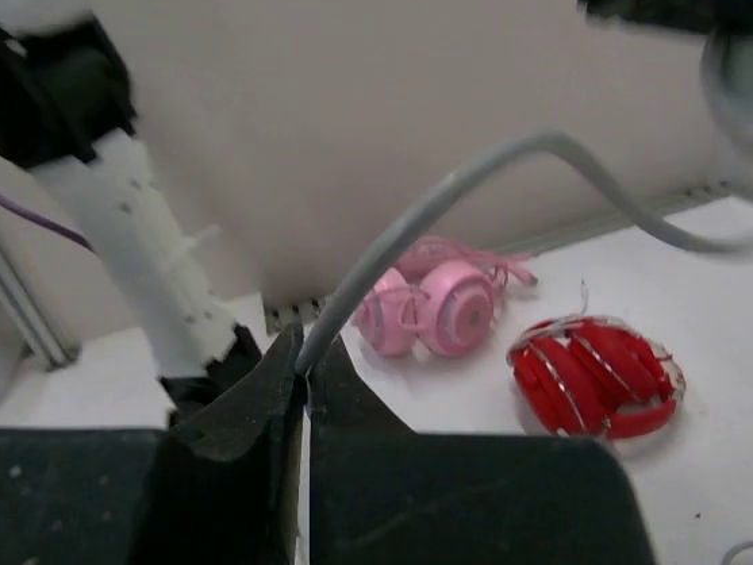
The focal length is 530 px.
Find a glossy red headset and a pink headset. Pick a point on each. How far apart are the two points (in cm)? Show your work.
Glossy red headset: pixel (583, 368), depth: about 45.9 cm
Pink headset: pixel (433, 300), depth: about 55.3 cm
Offset across the image: about 12.5 cm
Depth offset = 55.3 - 45.9 = 9.4 cm
Total distance = sqrt(offset across the image^2 + depth offset^2) = sqrt(12.5^2 + 9.4^2) = 15.6 cm
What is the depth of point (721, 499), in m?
0.41
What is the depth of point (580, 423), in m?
0.45
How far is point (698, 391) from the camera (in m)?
0.49
